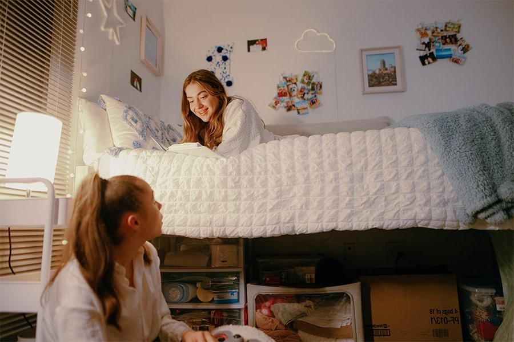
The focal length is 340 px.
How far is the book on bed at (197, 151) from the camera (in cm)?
125.1
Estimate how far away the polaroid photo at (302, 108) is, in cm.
231.1
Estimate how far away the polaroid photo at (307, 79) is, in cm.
231.8
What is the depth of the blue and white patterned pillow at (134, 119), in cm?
152.5
